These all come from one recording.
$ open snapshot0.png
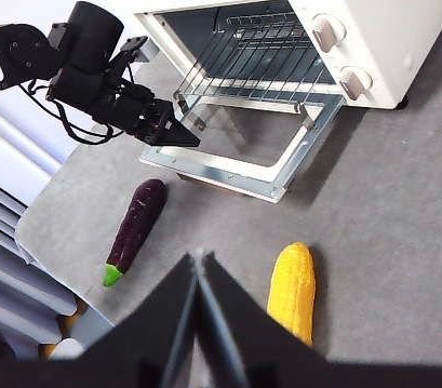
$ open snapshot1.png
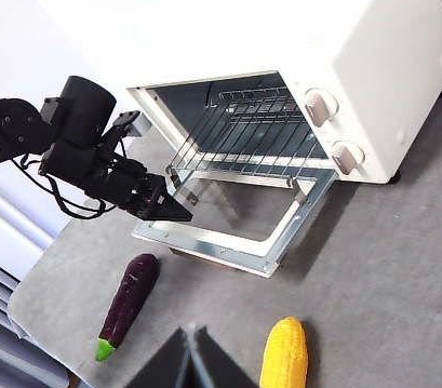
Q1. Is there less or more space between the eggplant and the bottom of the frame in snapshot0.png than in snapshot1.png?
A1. More.

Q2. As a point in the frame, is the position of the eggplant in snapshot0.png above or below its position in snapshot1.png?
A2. Above.

